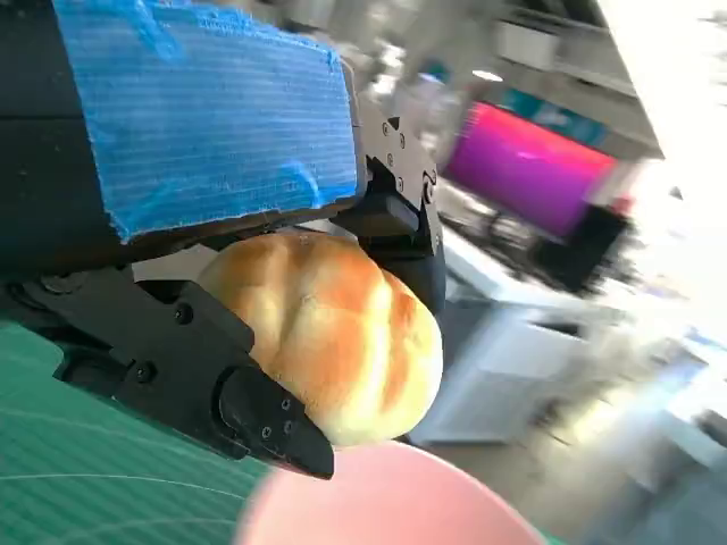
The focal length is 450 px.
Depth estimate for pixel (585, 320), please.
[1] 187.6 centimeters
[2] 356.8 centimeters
1
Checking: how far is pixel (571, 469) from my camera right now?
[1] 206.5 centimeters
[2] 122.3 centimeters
1
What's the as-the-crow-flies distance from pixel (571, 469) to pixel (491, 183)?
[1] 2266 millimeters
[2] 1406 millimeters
2
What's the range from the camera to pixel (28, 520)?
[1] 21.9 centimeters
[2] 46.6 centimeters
1
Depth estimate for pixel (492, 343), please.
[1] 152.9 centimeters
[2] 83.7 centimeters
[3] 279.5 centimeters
1
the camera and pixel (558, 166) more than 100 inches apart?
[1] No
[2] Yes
1
